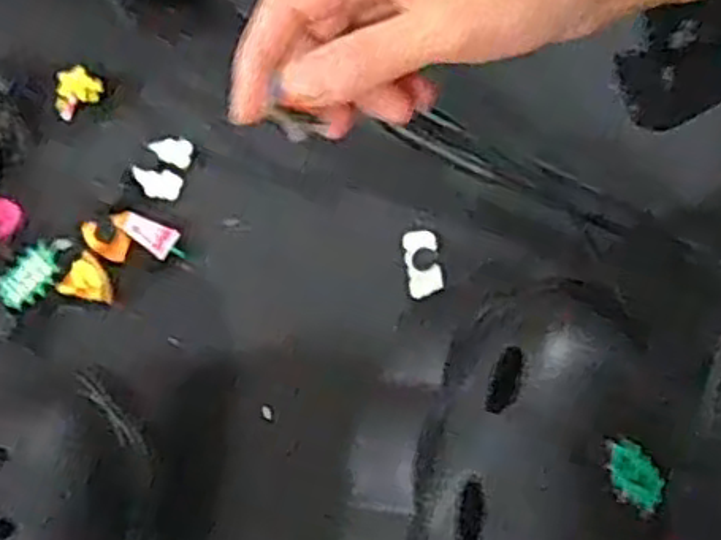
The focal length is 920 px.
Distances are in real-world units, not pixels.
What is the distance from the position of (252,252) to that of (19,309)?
0.341ft

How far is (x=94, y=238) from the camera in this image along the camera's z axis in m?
0.429

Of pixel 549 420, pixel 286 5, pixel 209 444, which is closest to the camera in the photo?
pixel 549 420

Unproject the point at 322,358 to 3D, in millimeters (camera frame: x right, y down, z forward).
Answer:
(-16, 39, 406)

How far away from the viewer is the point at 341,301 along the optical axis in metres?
0.416

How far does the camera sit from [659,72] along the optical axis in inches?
13.36

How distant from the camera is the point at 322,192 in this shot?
17.19 inches

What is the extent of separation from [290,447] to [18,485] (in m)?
0.114

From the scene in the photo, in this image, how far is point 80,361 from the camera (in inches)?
15.84

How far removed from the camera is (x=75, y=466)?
324 millimetres

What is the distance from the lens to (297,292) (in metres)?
0.419

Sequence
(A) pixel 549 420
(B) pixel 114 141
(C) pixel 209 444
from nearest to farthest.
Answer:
(A) pixel 549 420 → (C) pixel 209 444 → (B) pixel 114 141

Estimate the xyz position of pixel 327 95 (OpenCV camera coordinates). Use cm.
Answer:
(-1.1, -5.7, 30.2)

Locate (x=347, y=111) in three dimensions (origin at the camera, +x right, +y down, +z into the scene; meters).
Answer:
(-0.004, -0.054, 0.312)

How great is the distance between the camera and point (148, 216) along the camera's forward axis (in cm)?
43.0

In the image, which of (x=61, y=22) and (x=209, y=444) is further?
(x=61, y=22)

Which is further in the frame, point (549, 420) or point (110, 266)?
point (110, 266)

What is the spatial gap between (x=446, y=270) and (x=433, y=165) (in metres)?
0.051

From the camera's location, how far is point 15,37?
0.466 metres

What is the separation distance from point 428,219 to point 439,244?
0.015 metres

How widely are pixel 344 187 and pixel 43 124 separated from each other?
0.149 meters

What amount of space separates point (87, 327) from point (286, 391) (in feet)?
0.301
